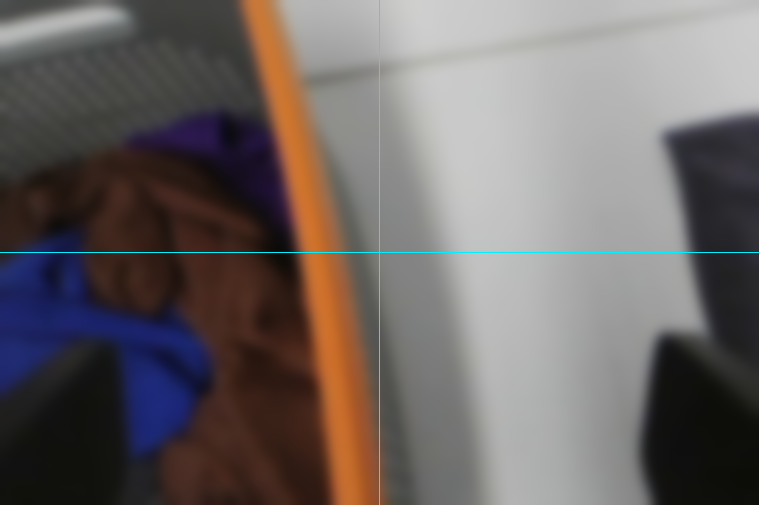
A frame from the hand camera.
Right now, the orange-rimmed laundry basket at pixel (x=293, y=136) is seven inches from the gripper tips.
